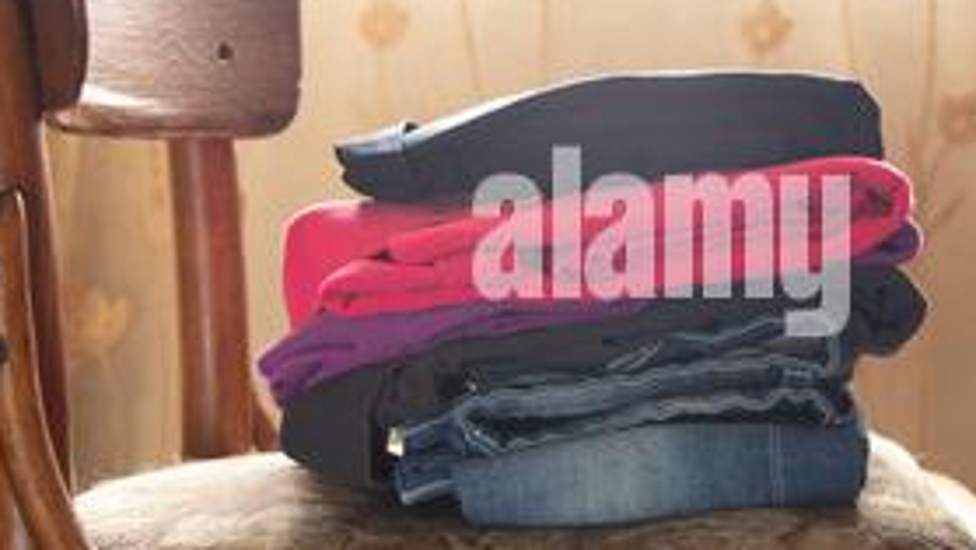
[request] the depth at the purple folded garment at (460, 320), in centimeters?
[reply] 114.8
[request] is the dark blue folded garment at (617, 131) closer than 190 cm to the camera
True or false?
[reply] true
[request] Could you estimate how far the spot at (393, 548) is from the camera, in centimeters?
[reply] 112.2
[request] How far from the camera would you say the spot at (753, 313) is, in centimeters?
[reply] 114.8
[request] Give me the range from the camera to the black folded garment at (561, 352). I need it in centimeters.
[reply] 114.1
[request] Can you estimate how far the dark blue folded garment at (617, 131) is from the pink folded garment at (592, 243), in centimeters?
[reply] 5.9
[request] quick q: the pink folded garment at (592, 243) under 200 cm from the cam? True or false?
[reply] true
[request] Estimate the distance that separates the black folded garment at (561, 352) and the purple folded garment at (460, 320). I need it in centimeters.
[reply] 4.7
